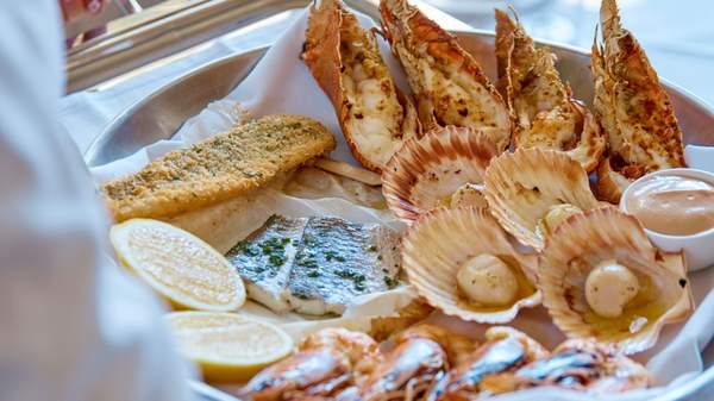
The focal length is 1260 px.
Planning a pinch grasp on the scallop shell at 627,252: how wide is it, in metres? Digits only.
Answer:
0.080
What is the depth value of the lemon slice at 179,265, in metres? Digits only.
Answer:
0.665
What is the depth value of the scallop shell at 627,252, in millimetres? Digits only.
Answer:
656
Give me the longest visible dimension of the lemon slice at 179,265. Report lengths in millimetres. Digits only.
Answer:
79
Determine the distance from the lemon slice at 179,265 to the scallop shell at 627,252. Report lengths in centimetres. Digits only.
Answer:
23.5
